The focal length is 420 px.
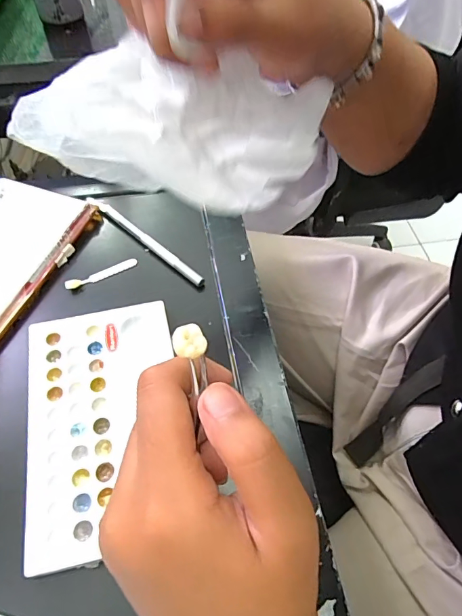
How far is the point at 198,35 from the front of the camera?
157mm

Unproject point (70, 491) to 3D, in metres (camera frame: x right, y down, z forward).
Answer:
(-0.089, 0.101, 0.233)

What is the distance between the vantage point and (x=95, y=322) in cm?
29.4

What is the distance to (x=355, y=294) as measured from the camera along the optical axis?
0.41 meters

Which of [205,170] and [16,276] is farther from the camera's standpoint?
[16,276]

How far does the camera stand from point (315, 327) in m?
0.42

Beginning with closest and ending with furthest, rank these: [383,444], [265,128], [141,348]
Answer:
[265,128]
[141,348]
[383,444]

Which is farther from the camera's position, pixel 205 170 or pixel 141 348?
pixel 141 348

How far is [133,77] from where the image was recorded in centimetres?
20.6

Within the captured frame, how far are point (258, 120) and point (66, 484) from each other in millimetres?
224

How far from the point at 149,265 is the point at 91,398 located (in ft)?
0.39

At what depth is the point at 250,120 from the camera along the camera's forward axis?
0.717 ft

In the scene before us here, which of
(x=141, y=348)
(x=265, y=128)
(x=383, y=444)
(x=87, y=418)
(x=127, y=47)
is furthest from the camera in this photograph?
(x=383, y=444)

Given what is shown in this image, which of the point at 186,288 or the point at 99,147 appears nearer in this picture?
the point at 99,147

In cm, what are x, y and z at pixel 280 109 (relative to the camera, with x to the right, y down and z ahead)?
(2.7, -10.7, 22.7)

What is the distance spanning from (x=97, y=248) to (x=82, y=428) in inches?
6.04

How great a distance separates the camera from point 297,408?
0.49 m

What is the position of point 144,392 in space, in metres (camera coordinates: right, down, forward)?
(-0.029, 0.029, 0.143)

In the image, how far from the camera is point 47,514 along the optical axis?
226mm

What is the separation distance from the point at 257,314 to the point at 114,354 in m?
0.10

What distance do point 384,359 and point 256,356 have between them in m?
0.17

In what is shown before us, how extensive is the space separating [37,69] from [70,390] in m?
0.30

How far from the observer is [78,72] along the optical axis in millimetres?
208
